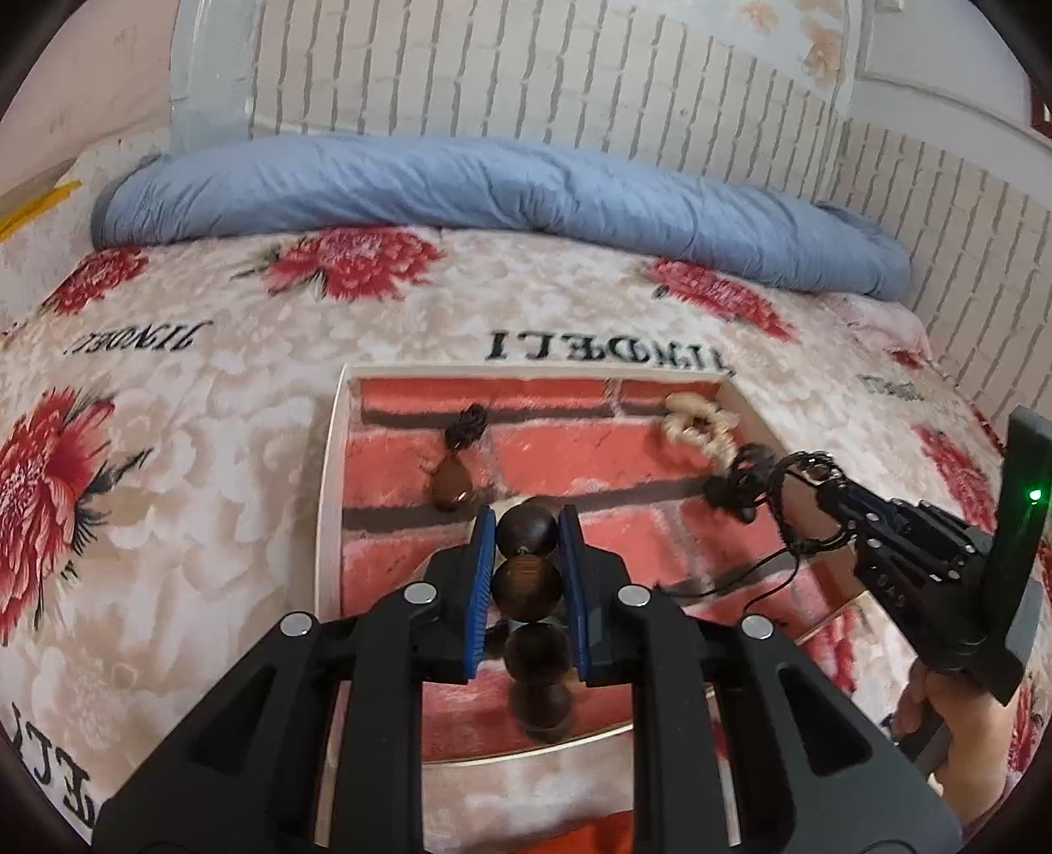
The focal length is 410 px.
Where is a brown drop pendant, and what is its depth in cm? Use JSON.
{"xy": [451, 481], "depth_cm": 23.6}
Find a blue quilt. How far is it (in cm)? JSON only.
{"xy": [271, 185], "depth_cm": 49.9}
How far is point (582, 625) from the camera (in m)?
0.070
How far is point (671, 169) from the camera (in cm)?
96.2
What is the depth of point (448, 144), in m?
0.606
